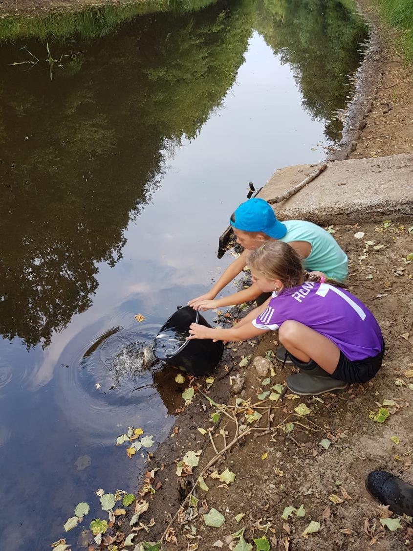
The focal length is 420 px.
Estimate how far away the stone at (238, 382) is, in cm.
330.7
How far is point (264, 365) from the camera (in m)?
3.340
